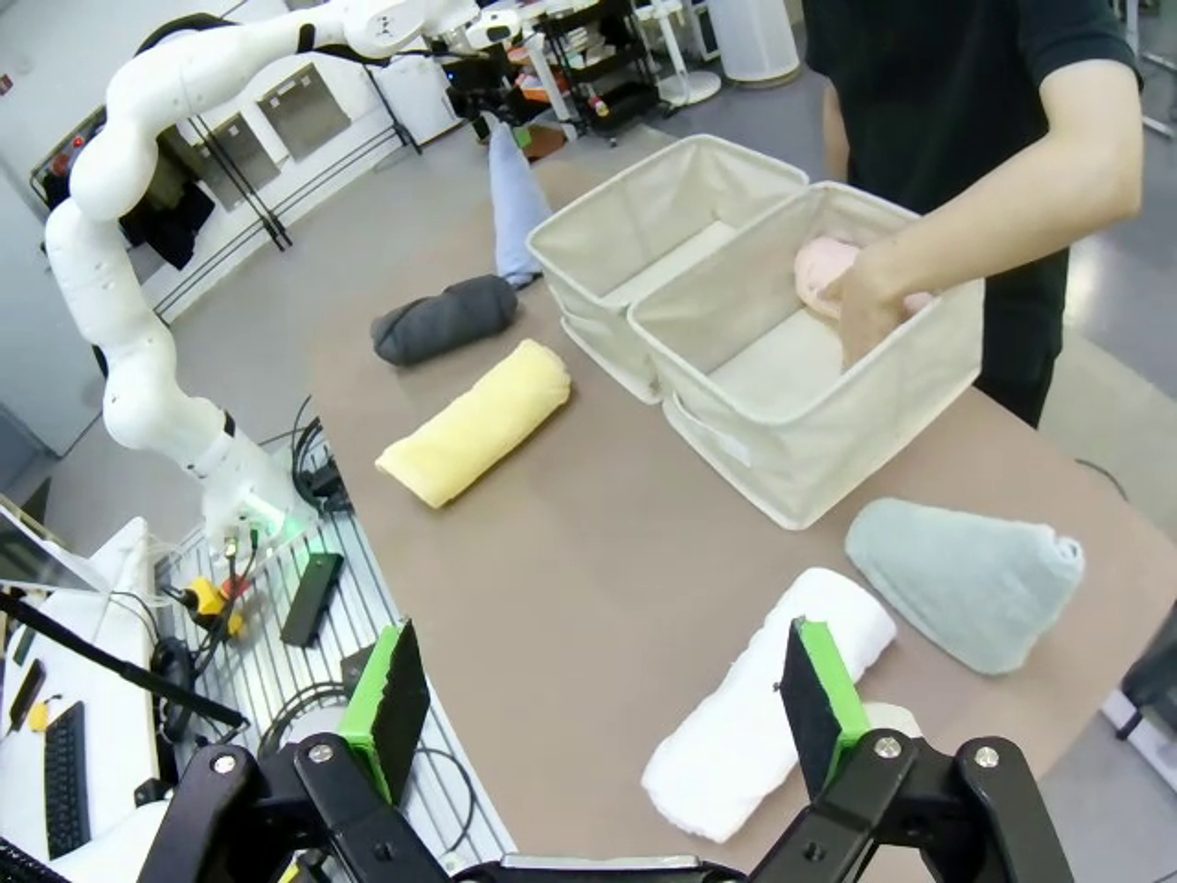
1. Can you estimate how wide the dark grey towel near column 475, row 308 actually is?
Around 7.6 centimeters
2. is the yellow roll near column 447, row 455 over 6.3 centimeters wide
Yes
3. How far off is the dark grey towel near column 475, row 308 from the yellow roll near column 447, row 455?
Around 25.1 centimeters
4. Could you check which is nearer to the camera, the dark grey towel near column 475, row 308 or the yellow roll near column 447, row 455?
The yellow roll
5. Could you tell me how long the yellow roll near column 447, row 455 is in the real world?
Around 21.7 centimeters
